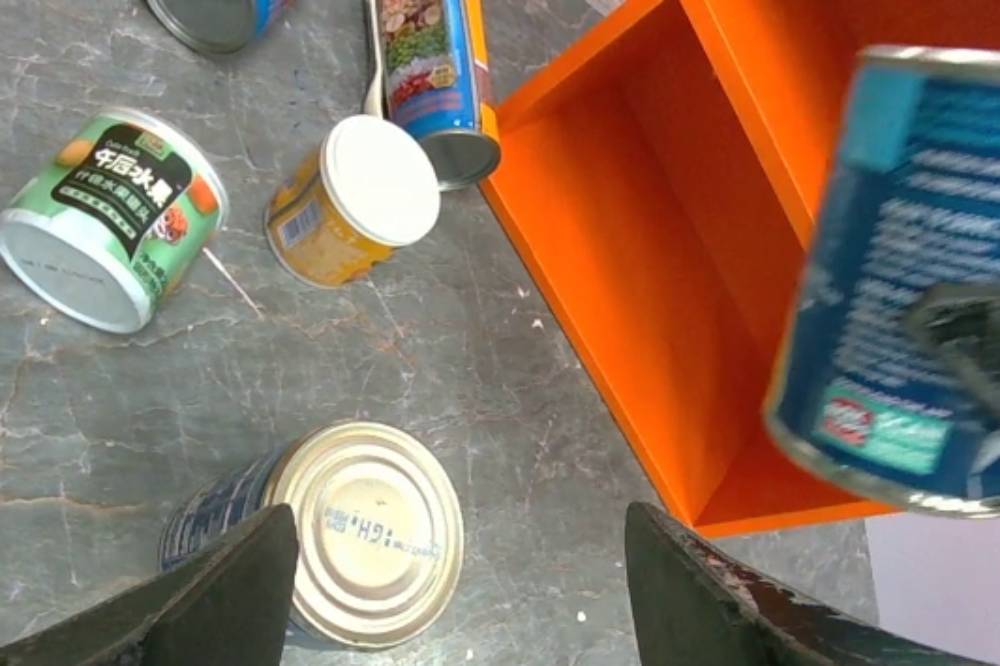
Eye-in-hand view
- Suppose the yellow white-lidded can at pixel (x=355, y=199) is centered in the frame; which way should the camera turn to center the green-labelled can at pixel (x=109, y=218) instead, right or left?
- Left.
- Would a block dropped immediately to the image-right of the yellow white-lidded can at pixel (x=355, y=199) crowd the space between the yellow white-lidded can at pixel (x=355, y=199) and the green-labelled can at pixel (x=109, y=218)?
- No.
